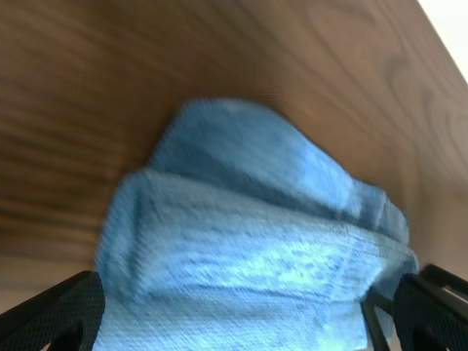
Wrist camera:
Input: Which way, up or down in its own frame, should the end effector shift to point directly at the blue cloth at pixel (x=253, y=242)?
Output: Down.
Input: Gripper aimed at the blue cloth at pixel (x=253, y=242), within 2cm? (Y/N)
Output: N.
